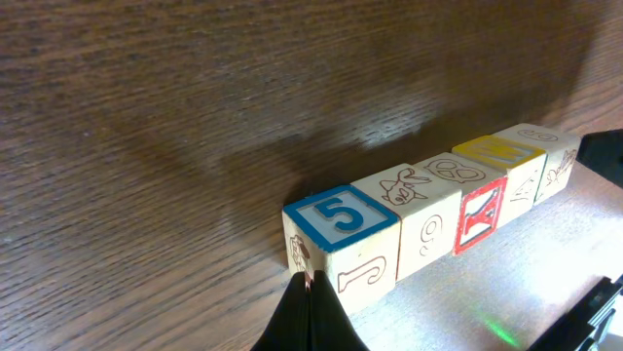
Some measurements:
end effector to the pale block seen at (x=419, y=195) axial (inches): 1
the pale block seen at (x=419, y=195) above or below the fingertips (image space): above
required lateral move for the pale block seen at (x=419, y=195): right
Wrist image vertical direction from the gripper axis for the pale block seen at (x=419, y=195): up
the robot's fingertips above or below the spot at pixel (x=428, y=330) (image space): above
